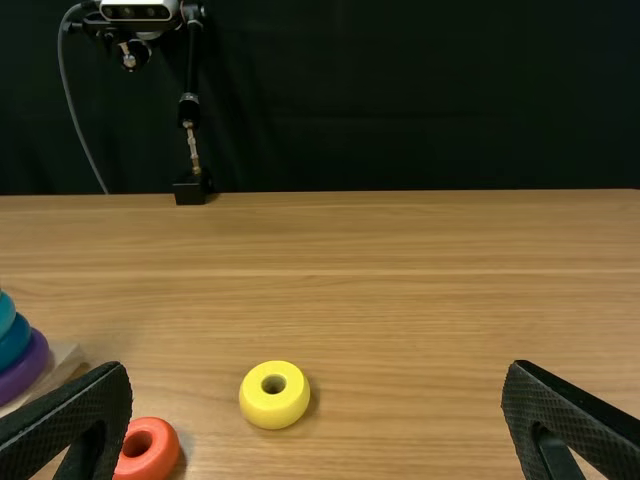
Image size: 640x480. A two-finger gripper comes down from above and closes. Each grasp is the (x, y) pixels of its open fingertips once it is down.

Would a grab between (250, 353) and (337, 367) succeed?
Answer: No

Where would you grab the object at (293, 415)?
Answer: [[226, 410], [325, 393]]

